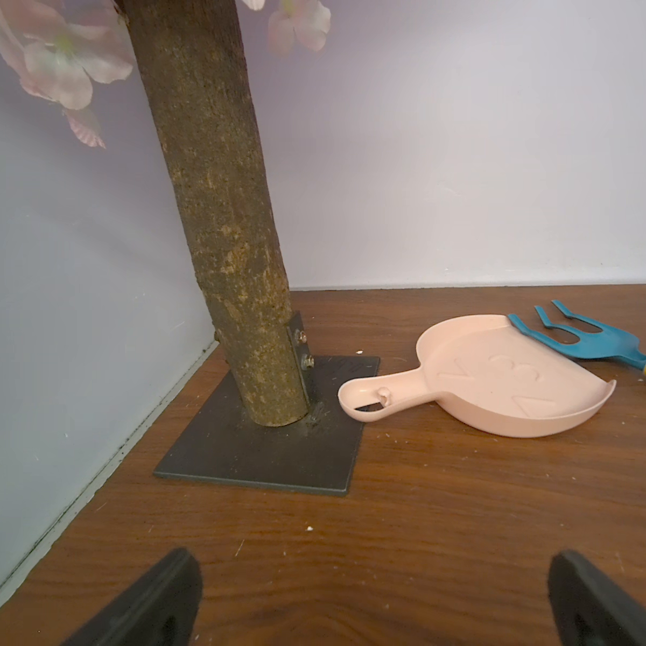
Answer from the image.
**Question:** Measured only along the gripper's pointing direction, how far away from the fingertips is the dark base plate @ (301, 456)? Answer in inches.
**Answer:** 5.5 in

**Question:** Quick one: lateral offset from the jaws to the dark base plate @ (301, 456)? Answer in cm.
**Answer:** left by 4.9 cm

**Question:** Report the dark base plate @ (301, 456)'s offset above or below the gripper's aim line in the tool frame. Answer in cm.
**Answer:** down by 9.4 cm

